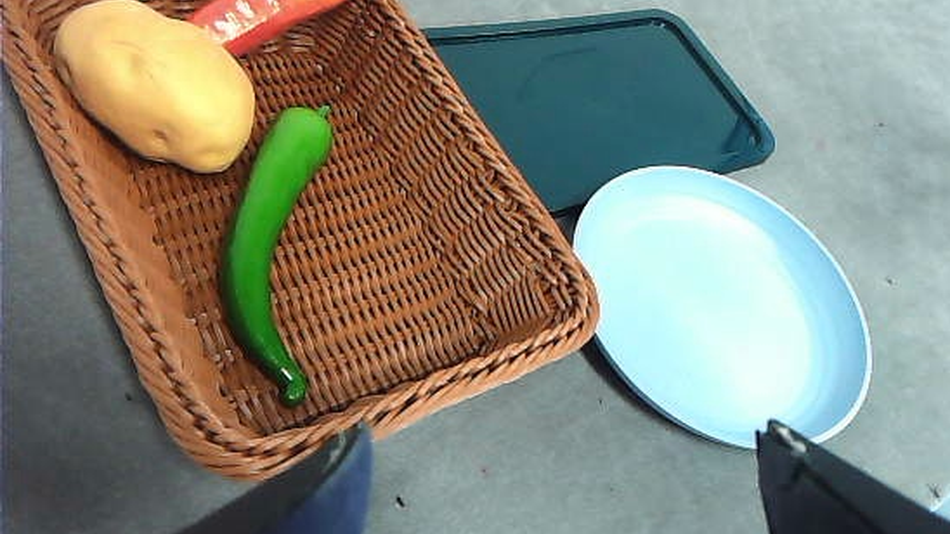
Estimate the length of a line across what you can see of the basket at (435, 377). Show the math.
Real span: about 20.0 cm
Edge pixels: (81, 244), (455, 82)
Apparent span = sqrt((455 - 81)^2 + (244 - 82)^2) = 408 px
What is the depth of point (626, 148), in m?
0.547
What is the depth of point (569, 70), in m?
0.571
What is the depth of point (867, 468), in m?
0.469
